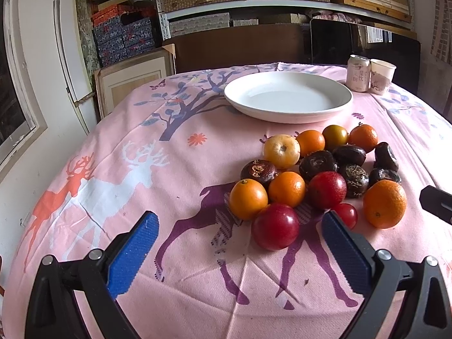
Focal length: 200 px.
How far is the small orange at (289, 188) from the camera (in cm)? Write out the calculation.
Physical span ≈ 3.5 cm
Endpoints: (270, 183), (305, 193)
Span in the image = sqrt((305 - 270)^2 + (193 - 183)^2) = 36 px
Distance from the camera = focal length * physical span / span in the image = 200 * 3.5 / 36 = 19.4 cm
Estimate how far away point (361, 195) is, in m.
0.186
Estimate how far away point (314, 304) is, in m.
0.112
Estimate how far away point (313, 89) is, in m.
0.426
